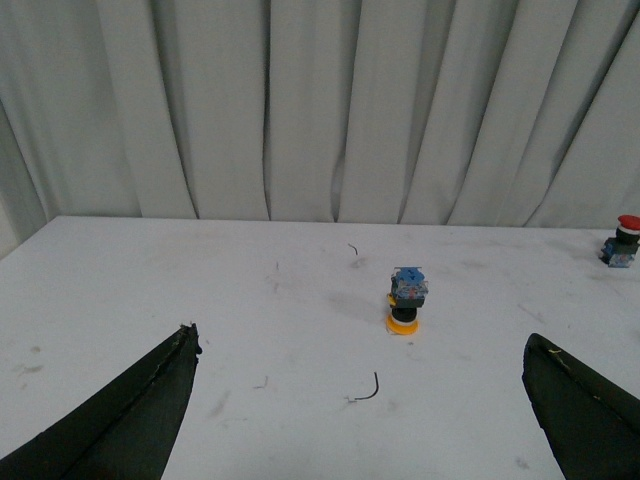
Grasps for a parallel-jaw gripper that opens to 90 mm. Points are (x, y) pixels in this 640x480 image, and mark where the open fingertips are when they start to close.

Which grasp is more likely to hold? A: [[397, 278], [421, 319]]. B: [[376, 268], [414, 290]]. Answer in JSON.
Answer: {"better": "A", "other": "finger_hits_object"}

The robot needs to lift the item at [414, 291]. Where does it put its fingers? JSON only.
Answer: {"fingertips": [[380, 292], [434, 303]]}

